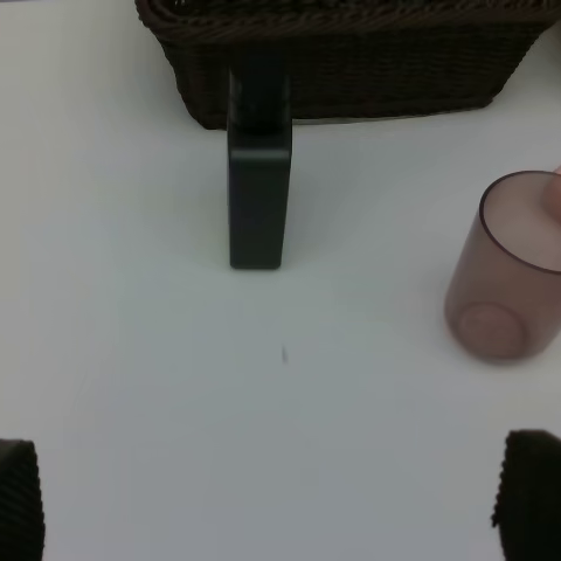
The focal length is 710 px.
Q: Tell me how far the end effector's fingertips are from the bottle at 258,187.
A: 27.0 centimetres
